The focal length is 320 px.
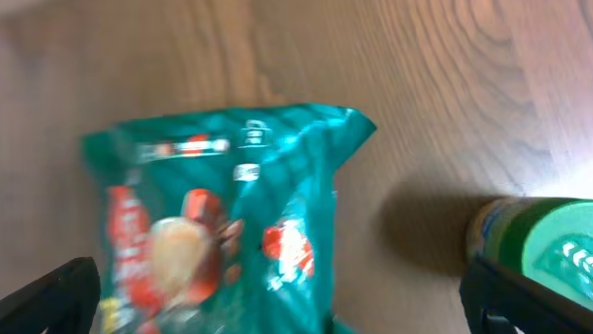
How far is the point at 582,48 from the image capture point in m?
0.237

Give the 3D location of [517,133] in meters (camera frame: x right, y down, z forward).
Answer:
(0.163, -0.024, 0.240)

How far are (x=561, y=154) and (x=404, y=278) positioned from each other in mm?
143

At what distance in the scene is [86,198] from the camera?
30.3 centimetres

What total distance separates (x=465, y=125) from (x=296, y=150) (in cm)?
14.1

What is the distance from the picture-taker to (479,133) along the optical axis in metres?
0.244

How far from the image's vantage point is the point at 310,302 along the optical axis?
204 millimetres

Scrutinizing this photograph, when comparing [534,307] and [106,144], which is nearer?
[534,307]

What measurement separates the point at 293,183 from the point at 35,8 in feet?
1.169

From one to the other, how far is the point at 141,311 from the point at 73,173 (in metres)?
0.180

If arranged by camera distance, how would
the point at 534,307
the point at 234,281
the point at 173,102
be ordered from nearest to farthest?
1. the point at 534,307
2. the point at 234,281
3. the point at 173,102

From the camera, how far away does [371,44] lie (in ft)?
0.868

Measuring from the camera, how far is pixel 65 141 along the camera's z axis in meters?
0.312

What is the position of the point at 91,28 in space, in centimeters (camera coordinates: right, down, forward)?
(-20.8, -14.1, 31.7)

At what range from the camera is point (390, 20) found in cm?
26.3

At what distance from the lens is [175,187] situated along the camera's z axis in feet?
0.666

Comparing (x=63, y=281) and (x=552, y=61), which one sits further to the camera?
(x=552, y=61)

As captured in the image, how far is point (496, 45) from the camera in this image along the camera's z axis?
0.813 feet

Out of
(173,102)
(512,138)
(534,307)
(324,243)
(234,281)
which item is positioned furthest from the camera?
(173,102)

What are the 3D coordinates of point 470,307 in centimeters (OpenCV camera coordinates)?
(5.0, 4.0, 9.2)

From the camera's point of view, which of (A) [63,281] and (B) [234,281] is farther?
(B) [234,281]

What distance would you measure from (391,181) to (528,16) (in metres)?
0.160

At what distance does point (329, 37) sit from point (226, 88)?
9.9 cm
